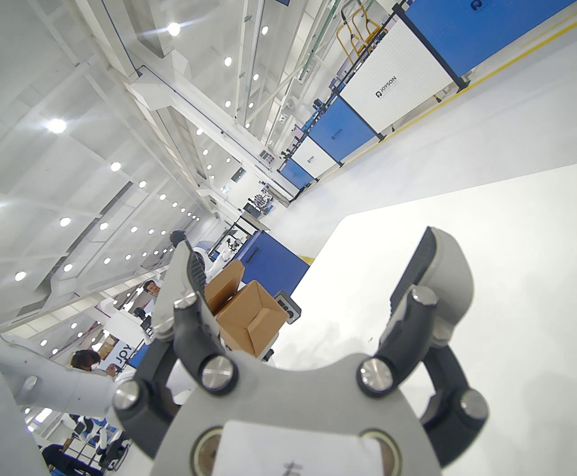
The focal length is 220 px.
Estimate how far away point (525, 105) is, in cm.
155.5
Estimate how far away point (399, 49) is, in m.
2.766
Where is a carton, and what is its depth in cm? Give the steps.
Pixel: (249, 318)
Endpoints: (212, 279), (269, 342)
Apparent size = sqrt((269 - 212)^2 + (342 - 279)^2) = 85 px
Actual size: about 12.1 cm
Depth = focal length * actual size / apparent size = 220 * 12.1 / 85 = 31.3 cm
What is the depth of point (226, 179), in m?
6.189
